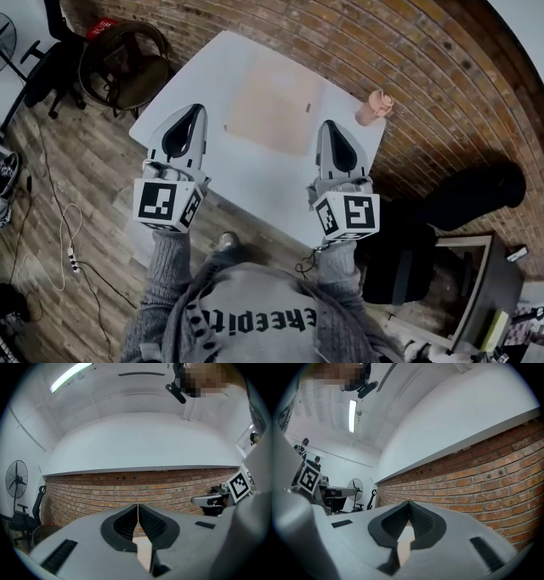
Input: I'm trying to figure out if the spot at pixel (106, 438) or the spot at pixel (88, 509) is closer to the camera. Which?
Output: The spot at pixel (88, 509).
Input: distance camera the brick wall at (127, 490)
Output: 64.4 centimeters.
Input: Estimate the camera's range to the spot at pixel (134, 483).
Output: 67.4 centimeters.
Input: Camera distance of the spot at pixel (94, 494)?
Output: 63.8 centimeters.
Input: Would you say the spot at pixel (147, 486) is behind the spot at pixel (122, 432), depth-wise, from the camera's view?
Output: No.
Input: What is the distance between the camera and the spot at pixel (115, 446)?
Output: 74.2 centimeters.
